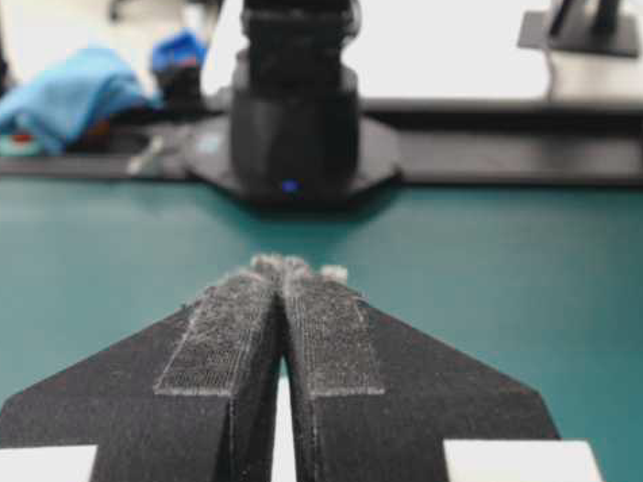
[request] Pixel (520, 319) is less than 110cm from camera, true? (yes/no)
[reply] yes
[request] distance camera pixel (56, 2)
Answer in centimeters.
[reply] approximately 325.7cm
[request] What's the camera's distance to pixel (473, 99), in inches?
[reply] approximately 38.9in
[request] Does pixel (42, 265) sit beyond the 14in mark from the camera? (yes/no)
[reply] yes
